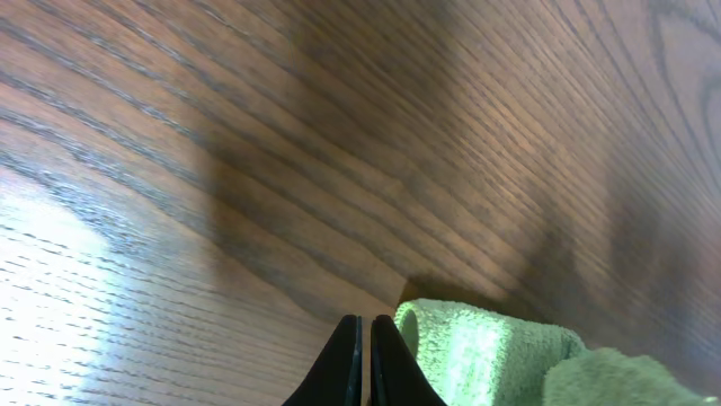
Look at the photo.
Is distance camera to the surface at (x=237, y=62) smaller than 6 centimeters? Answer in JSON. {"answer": false}
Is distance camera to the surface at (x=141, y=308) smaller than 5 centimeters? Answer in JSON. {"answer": false}
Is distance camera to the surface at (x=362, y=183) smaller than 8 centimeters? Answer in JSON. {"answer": false}
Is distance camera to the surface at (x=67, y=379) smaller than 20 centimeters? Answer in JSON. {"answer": true}
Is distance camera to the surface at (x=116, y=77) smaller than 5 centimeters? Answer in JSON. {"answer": false}
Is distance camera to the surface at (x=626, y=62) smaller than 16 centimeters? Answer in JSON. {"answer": false}
